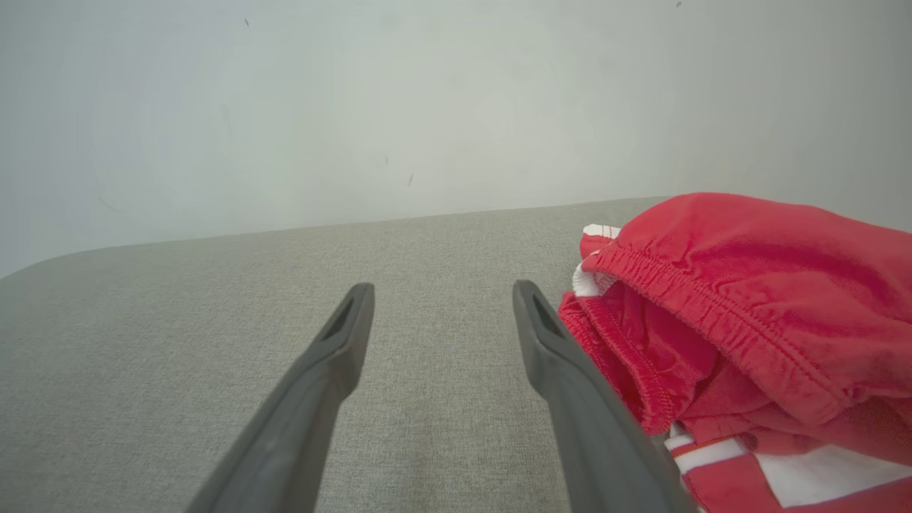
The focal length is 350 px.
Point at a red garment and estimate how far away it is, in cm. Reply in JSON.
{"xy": [742, 335], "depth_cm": 12.4}
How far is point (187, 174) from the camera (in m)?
0.57
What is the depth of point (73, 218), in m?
0.61
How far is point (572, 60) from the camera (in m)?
0.47
